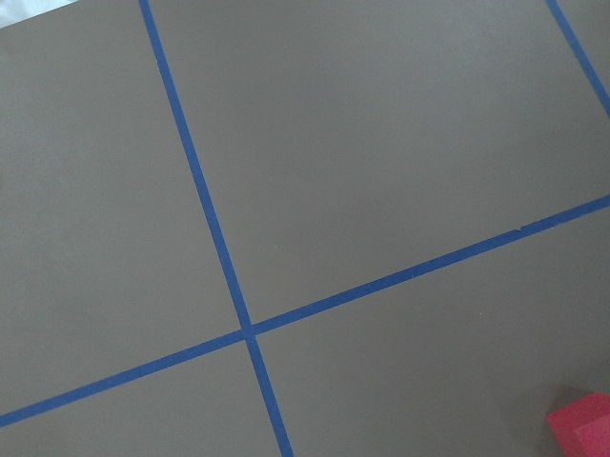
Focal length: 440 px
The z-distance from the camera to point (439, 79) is 18 inches.
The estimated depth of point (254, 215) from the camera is 17 inches.
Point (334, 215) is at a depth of 17 inches.
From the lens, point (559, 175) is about 17 inches away.
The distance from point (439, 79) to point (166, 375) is 15 inches.
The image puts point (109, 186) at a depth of 18 inches.
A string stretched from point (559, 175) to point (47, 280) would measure 20 inches.
